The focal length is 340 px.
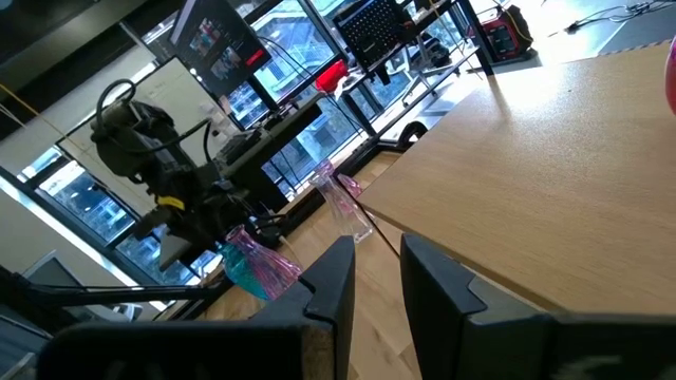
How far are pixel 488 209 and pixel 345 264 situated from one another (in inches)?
5.98

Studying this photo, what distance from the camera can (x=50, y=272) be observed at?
2.01 meters

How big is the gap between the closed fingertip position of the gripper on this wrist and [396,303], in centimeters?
32.3

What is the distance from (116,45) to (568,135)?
12.607ft

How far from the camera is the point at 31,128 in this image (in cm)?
294.2

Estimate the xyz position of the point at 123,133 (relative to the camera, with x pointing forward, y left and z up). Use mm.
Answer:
(458, 300, 78)

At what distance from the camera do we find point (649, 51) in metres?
0.23

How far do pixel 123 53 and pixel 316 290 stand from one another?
3.87 meters

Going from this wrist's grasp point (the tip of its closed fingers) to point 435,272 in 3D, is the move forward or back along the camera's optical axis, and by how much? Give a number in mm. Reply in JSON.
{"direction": "back", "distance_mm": 31}

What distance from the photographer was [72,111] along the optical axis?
9.944 ft

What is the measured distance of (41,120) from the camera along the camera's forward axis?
295.9cm

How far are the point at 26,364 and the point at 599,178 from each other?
2643 mm

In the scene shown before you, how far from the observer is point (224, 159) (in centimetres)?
120.1

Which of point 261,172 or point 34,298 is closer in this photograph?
point 34,298

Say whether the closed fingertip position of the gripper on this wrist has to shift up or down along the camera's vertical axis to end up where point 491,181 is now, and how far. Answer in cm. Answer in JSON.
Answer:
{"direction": "up", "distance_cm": 2.5}

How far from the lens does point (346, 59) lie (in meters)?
3.07

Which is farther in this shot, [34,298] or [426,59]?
[426,59]

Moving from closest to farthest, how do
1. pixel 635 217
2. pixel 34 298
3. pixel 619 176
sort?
pixel 635 217 → pixel 619 176 → pixel 34 298

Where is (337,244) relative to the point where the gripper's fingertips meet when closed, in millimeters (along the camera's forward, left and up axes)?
(-12, 13, 4)

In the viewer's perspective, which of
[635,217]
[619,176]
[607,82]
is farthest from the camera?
[607,82]

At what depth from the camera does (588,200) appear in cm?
16.7

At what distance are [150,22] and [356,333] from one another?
3713 mm

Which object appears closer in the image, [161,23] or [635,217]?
[635,217]

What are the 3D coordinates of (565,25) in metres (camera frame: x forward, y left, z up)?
(2.892, -1.864, 1.407)

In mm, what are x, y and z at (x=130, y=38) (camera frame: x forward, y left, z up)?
(3106, 1972, 1395)

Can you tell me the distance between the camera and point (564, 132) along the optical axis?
0.714 feet

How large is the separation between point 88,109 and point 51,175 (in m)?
0.68
